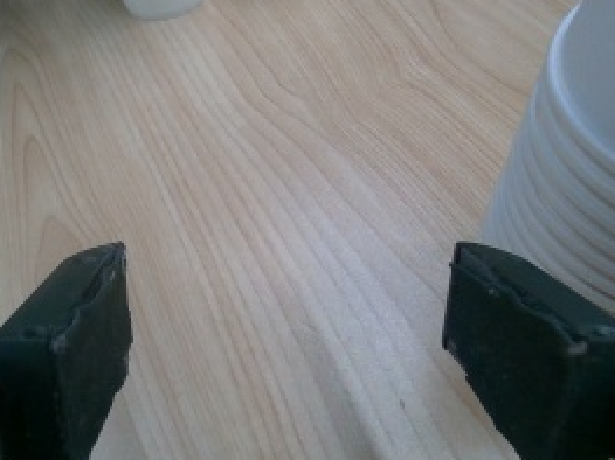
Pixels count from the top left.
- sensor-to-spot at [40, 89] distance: 0.271 m
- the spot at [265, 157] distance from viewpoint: 0.229 m
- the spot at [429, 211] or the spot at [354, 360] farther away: the spot at [429, 211]
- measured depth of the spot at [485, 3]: 0.279 m
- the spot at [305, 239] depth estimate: 0.203 m
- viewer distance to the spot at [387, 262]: 0.195 m
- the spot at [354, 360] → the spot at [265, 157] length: 0.101 m
